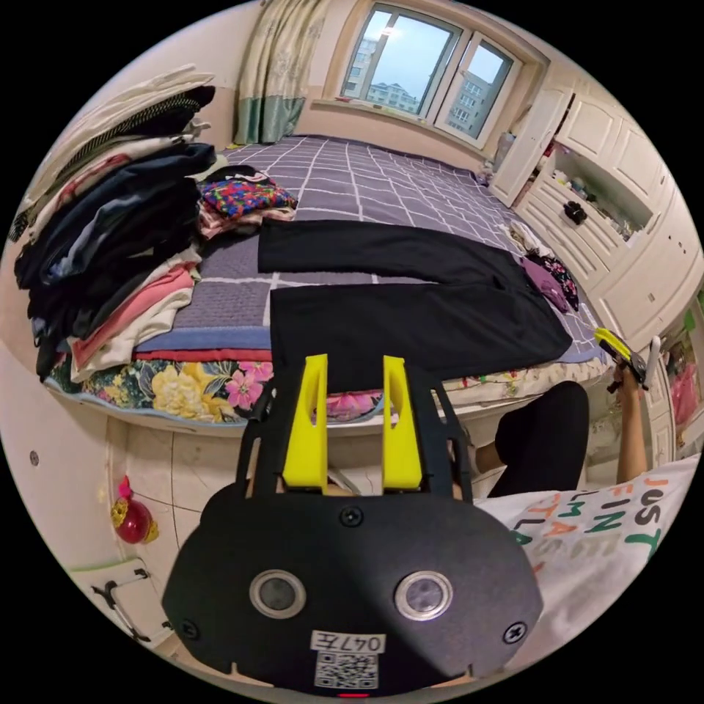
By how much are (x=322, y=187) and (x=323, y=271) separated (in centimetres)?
56.3

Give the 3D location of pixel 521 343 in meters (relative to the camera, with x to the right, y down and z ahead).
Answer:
(0.483, -0.044, 0.482)

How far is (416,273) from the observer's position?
494mm

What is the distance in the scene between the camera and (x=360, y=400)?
0.34m

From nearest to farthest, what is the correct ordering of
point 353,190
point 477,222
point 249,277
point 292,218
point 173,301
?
point 173,301 < point 249,277 < point 292,218 < point 353,190 < point 477,222

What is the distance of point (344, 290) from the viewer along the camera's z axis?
0.40 m

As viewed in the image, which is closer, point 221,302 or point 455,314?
point 221,302

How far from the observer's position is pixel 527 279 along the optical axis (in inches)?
29.03

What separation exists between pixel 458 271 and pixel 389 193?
57.4cm

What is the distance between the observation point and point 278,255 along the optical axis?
416 millimetres

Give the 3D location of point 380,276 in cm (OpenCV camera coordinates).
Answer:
(6.1, -19.5, 46.3)

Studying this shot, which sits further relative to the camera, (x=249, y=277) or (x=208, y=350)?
(x=249, y=277)

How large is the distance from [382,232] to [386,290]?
0.892 ft

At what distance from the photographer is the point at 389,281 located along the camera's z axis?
460 millimetres

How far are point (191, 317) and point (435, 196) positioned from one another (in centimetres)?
141.3

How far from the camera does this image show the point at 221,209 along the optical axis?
333mm

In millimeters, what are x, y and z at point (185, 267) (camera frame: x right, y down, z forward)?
(-344, -187, 312)

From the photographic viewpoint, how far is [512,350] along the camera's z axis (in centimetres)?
45.9

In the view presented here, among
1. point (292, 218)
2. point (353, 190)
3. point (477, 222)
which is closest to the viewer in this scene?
point (292, 218)

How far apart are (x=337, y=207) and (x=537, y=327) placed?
32.36 inches

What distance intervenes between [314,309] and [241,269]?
0.20 meters

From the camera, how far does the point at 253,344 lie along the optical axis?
1.025 feet

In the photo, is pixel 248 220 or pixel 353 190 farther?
pixel 353 190
